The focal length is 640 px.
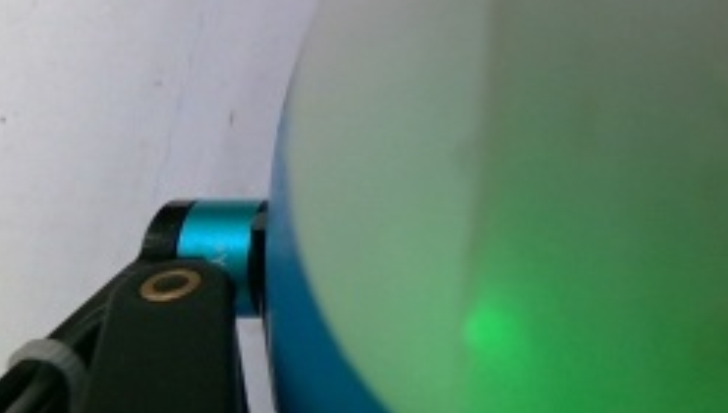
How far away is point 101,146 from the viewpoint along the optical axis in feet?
1.007

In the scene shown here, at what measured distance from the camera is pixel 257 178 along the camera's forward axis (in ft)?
0.960

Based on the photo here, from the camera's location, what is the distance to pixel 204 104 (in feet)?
0.991

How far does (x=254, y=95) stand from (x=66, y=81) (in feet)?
0.289

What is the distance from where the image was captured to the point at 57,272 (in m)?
0.302

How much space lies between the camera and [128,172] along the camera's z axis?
30.3cm

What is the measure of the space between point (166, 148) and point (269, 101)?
0.050m

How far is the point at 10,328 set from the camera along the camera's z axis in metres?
0.302

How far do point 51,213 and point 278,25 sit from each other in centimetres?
13.0

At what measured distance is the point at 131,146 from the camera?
30.5cm

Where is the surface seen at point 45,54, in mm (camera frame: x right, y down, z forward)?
(-146, -71, 317)

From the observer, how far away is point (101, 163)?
0.306 metres

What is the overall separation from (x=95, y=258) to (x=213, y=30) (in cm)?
11.3

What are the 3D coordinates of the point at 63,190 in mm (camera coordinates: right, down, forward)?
(-131, -8, 307)
